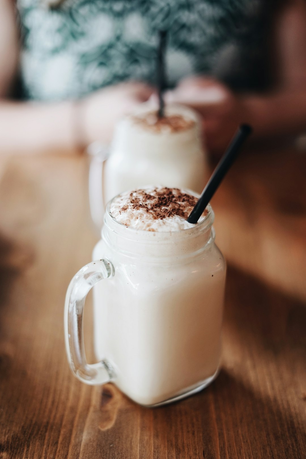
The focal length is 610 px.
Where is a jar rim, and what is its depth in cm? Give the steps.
Pixel: (163, 234)
Endpoints: (105, 224), (212, 223)
Size in the image = √((212 − 105)² + (224 − 223)²) = 107 px
Actual size ≈ 6.8 cm
Depth = focal length × actual size ÷ size in the image = 610 × 6.8 ÷ 107 = 38.8 cm
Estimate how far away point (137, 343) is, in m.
0.397
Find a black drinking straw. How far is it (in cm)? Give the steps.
Pixel: (220, 172)
Endpoints: (190, 222), (248, 124)
Size in the image = √((248 − 190)² + (222 − 124)²) = 114 px
Actual size ≈ 7.0 cm
Depth = focal length × actual size ÷ size in the image = 610 × 7.0 ÷ 114 = 37.5 cm
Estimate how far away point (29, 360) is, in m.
0.447
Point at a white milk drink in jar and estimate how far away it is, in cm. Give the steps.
Pixel: (151, 299)
Endpoints: (142, 404), (160, 189)
Size in the image = √((160 − 142)² + (404 − 189)²) = 216 px
Actual size ≈ 14.2 cm
Depth = focal length × actual size ÷ size in the image = 610 × 14.2 ÷ 216 = 40.1 cm
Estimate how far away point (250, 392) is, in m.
0.423
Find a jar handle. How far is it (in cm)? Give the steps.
Pixel: (77, 323)
Endpoints: (84, 381), (86, 265)
Size in the image = √((86 − 84)² + (381 − 265)²) = 116 px
Actual size ≈ 7.6 cm
Depth = focal length × actual size ÷ size in the image = 610 × 7.6 ÷ 116 = 40.0 cm
